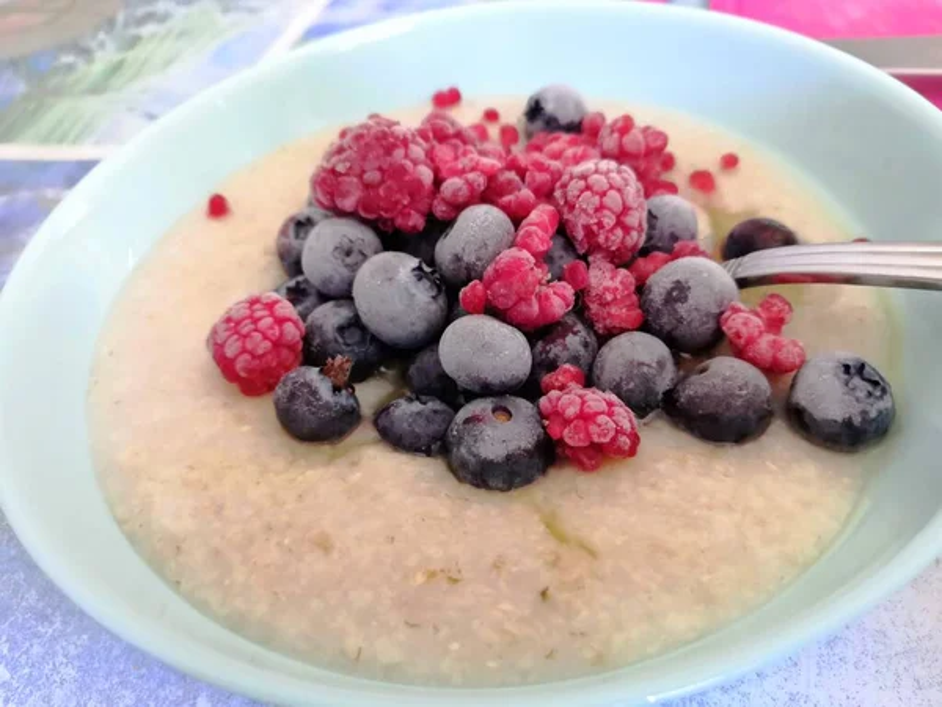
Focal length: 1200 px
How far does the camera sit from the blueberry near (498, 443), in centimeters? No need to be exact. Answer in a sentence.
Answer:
Along the camera's viewing axis, the blueberry near (498, 443) is 16 cm out.
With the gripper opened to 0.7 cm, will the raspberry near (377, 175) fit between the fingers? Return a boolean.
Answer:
false
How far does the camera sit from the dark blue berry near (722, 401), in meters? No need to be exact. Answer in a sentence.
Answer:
The dark blue berry near (722, 401) is at a depth of 0.17 m.
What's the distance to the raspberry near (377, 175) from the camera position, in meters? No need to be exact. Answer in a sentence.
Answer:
Along the camera's viewing axis, the raspberry near (377, 175) is 0.18 m out.
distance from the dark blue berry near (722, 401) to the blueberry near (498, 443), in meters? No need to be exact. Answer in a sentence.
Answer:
A string stretched from the dark blue berry near (722, 401) to the blueberry near (498, 443) would measure 0.03 m.
